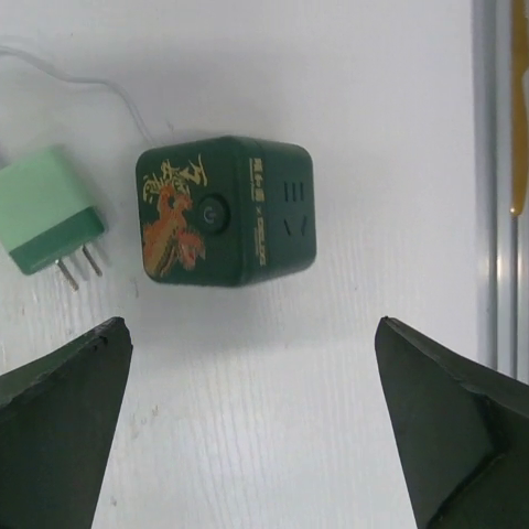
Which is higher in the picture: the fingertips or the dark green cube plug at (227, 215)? The dark green cube plug at (227, 215)
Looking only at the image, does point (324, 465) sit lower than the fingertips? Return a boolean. True
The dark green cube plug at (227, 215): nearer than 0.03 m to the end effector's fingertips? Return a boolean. False
